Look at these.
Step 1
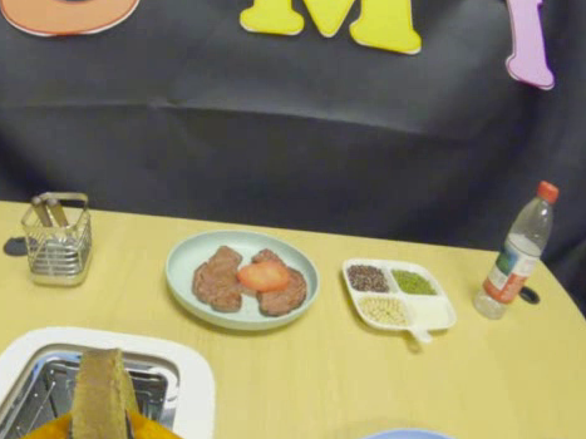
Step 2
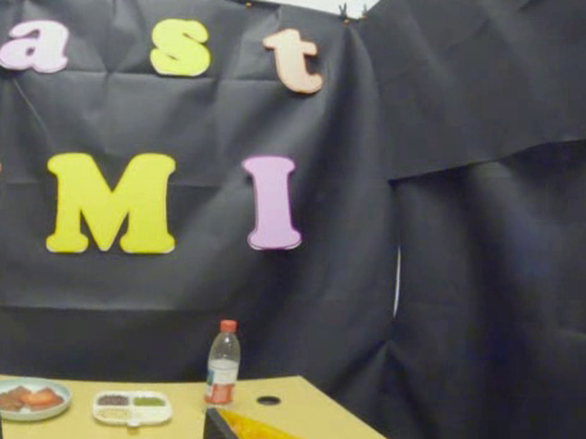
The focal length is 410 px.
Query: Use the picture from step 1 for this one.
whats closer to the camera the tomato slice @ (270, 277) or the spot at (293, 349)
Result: That's the spot at (293, 349).
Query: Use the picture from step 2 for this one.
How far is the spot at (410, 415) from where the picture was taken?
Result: Its depth is about 106.5 cm.
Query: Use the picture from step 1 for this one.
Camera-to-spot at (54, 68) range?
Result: That's 58.7 cm.
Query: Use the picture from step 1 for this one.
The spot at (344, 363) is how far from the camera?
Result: Approximately 43.2 cm.
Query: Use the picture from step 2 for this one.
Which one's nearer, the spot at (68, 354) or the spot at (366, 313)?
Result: It looks like the spot at (68, 354) is nearer.
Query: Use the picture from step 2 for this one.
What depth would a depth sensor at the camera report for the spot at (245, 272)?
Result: 113.5 cm or so.
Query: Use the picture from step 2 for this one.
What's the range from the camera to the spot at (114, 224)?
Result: 100.3 cm.
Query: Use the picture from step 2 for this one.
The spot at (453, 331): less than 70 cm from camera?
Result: nope
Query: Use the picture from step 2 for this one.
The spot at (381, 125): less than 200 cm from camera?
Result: yep
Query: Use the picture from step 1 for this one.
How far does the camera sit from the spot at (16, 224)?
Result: It's about 56.6 cm away.
